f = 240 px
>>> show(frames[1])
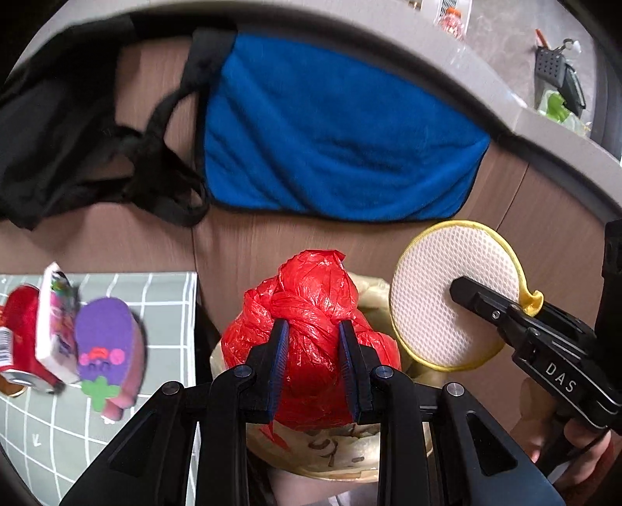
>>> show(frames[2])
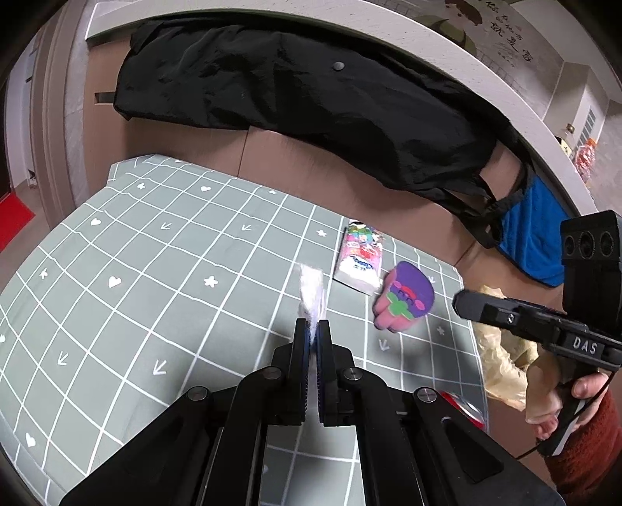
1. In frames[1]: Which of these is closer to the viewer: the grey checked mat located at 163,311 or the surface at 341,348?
the surface at 341,348
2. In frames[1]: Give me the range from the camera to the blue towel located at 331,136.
195 mm
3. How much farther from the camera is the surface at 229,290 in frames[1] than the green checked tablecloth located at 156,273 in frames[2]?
89 mm
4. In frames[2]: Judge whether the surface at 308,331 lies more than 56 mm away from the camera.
yep
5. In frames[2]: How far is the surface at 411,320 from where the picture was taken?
233 mm
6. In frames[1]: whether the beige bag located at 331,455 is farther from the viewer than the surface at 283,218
nope
